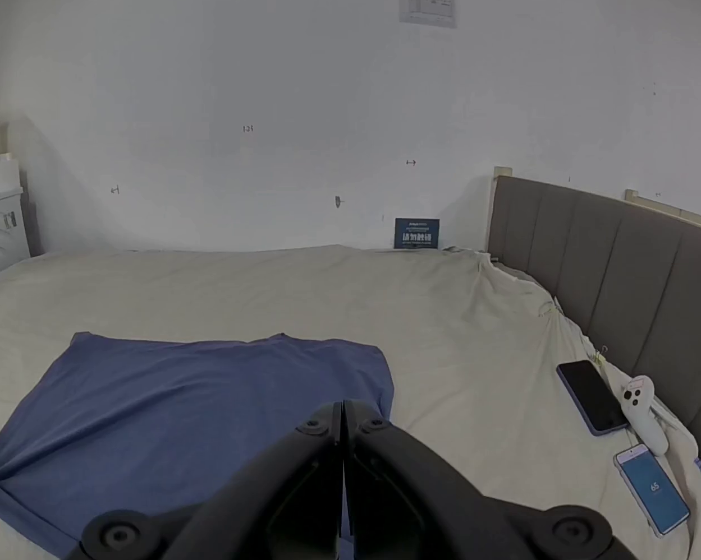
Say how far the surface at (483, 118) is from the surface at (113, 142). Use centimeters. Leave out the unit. 153.8
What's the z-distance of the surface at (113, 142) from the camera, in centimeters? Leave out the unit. 103.3
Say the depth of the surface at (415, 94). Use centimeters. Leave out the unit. 102.8
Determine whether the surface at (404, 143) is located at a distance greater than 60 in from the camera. No.
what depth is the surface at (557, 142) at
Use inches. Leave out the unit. 42.8
